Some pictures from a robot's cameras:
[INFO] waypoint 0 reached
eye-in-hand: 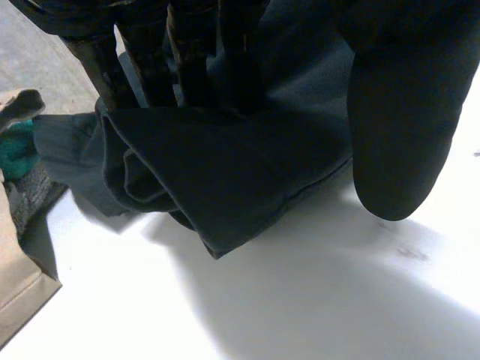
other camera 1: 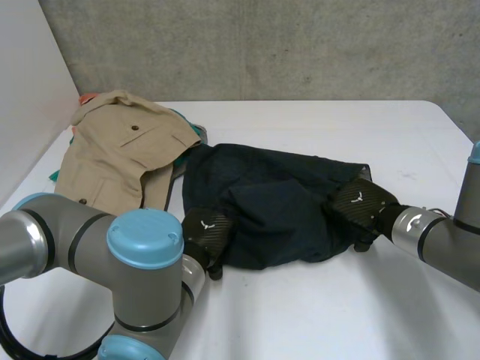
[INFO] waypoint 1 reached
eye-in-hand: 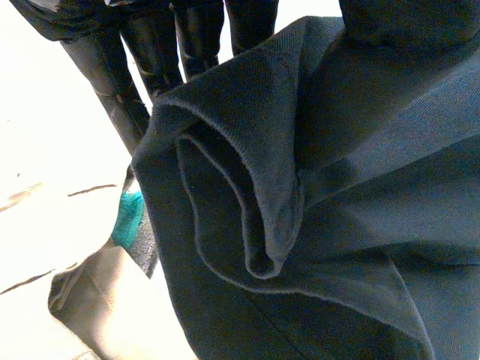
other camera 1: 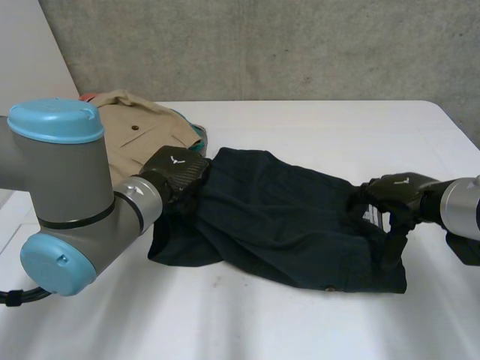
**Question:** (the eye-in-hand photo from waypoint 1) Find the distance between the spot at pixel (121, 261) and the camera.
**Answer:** 238 millimetres.

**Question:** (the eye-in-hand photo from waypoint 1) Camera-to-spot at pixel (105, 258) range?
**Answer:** 241 millimetres.

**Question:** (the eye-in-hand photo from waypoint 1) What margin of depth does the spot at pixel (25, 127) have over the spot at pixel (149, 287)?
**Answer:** 321 millimetres.

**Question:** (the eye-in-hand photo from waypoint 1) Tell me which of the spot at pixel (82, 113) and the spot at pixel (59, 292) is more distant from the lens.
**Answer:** The spot at pixel (82, 113).

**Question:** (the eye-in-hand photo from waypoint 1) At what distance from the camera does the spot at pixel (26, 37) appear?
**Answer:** 510 millimetres.

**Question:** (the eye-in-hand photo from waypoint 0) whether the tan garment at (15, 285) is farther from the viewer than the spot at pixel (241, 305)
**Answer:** Yes.

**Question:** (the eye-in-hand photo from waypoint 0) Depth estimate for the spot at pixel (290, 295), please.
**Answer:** 116 millimetres.

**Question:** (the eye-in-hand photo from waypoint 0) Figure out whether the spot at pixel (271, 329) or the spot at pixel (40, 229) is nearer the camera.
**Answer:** The spot at pixel (271, 329).

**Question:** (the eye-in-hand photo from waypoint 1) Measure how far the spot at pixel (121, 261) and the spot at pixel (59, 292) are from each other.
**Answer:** 53 millimetres.

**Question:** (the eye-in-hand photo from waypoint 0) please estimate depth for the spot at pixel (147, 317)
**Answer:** 136 millimetres.

